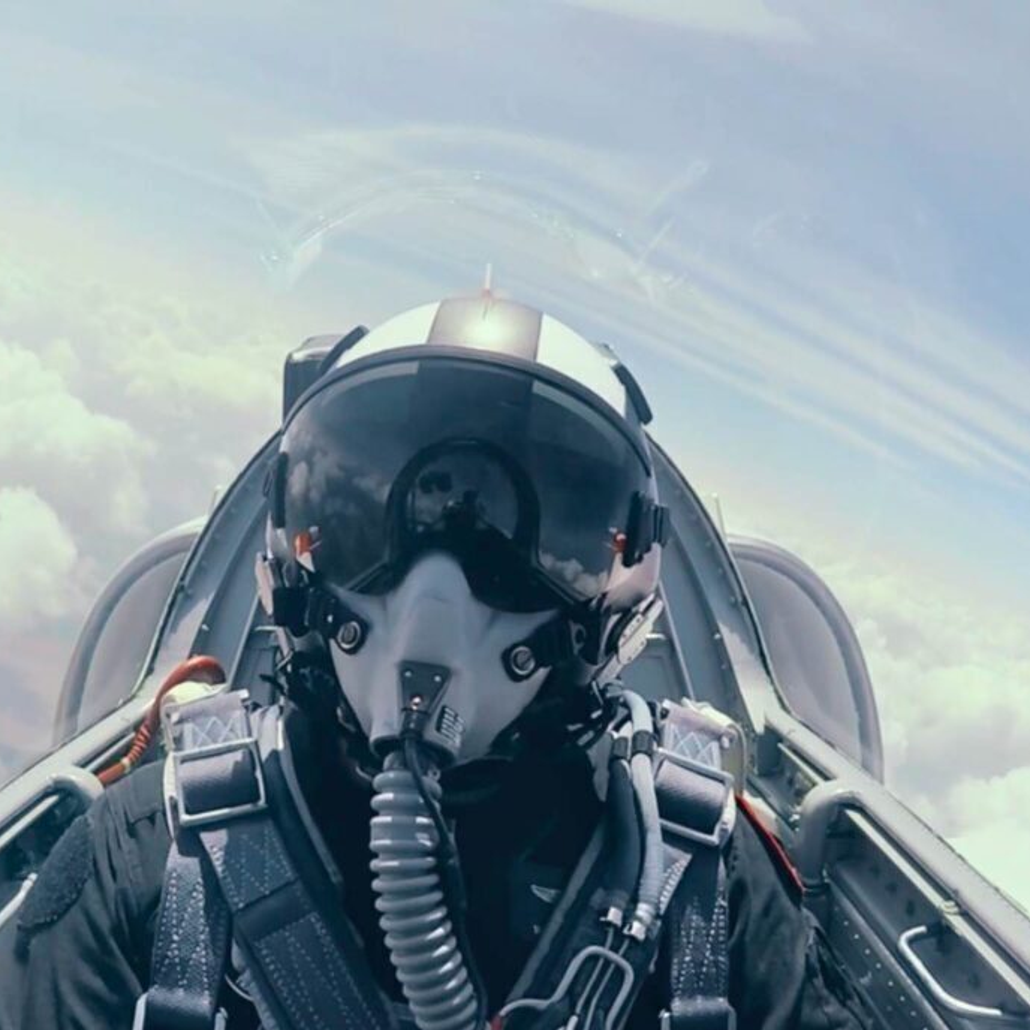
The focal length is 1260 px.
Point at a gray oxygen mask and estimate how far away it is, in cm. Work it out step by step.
Position in the image: (434, 663)
Edges: (331, 590), (518, 714)
Size in pixels = sqrt((518 - 331)^2 + (714 - 590)^2) = 224 px
Physical size ≈ 15.1 cm
Depth = focal length * physical size / size in pixels = 1260 * 15.1 / 224 = 84.9 cm
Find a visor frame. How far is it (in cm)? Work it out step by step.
Position in the image: (506, 367)
Edges: (304, 392), (653, 488)
Size in pixels = sqrt((653 - 304)^2 + (488 - 392)^2) = 362 px
Physical size ≈ 25.9 cm
Depth = focal length * physical size / size in pixels = 1260 * 25.9 / 362 = 90.1 cm
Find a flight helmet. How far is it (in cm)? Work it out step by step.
Position in the image: (463, 523)
Edges: (448, 764), (473, 297)
Size in pixels = sqrt((473 - 448)^2 + (764 - 297)^2) = 468 px
Physical size ≈ 33.0 cm
Depth = focal length * physical size / size in pixels = 1260 * 33.0 / 468 = 88.8 cm
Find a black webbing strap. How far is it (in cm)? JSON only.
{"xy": [277, 925], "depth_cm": 84.4}
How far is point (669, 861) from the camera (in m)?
0.913
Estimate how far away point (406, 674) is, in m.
0.823
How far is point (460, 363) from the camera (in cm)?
89.1
